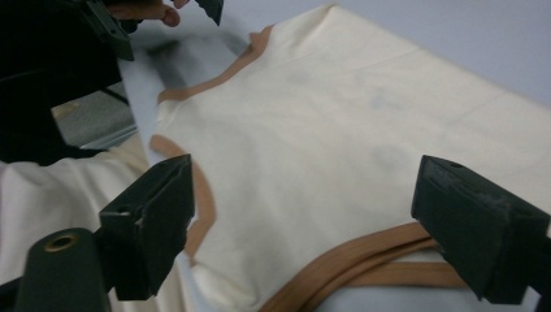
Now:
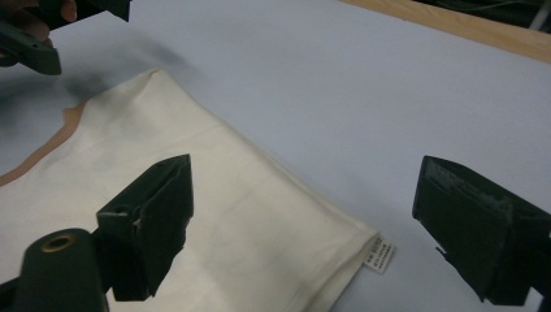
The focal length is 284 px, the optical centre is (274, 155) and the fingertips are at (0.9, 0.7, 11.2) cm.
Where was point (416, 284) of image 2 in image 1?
out of view
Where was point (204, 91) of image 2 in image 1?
[394, 18]
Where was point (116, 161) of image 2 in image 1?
[312, 77]
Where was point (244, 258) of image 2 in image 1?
[487, 163]
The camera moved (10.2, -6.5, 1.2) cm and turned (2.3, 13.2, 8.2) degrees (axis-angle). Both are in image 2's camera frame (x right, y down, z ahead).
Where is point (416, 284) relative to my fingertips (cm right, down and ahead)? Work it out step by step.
Match in image 1: out of view, so can't triangulate
Depth by eye ≈ 15.5 cm
Right of the camera = (x - centre x) · depth / focal length = (416 - 274) · 15.5 / 284 = 7.8 cm
Down from the camera = (y - centre y) · depth / focal length = (284 - 155) · 15.5 / 284 = 7.0 cm
From the fingertips = (right, down, depth) - fingertips = (7.8, 7.0, 15.5) - (0.9, 0.7, 11.2) = (6.9, 6.3, 4.3) cm
Between the fingers? no
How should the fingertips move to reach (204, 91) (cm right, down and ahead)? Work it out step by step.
Match in image 1: (394, 18)
Lens distortion: small
With the camera's turn undone = (394, 18) rotated by (-2.3, -13.2, -8.2) degrees = (303, 29)
Shift in x = 303 - 204 = 99 px
Pixels from centre = 303 - 274 = 29 px
Depth = (focal length · move right - pixels from centre · move ahead) / shift = (284 · 10.2 - 29 · 1.2) / 99 = (2896.8 - 34.8) / 99 = 2862 / 99 = 28.9 cm
Right of the camera = (x - centre x) · depth / focal length = (204 - 274) · 28.9 / 284 = -7.1 cm
Down from the camera = (y - centre y) · depth / focal length = (91 - 155) · 28.9 / 284 = -6.5 cm
From the fingertips = (right, down, depth) - fingertips = (-7.1, -6.5, 28.9) - (0.9, 0.7, 11.2) = (-8.0, -7.2, 17.7) cm
Between the fingers? no
